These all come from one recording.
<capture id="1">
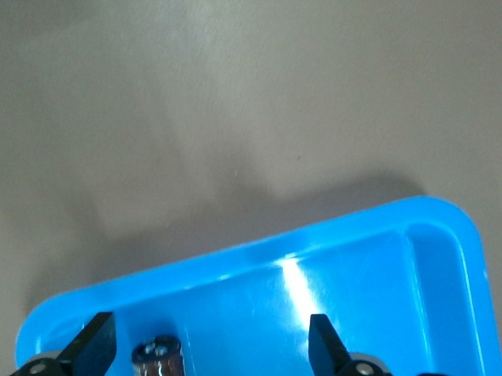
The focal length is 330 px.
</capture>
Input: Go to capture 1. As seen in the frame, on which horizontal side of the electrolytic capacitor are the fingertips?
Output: right
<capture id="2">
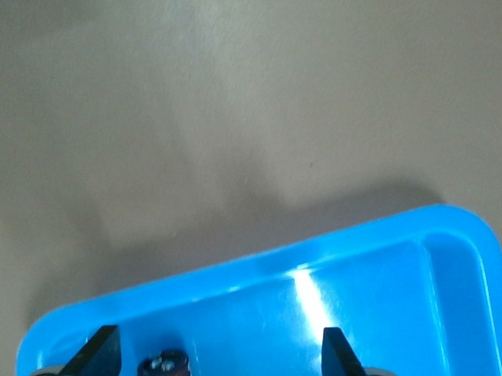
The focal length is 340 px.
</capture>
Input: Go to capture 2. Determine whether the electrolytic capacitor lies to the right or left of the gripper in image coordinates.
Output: left
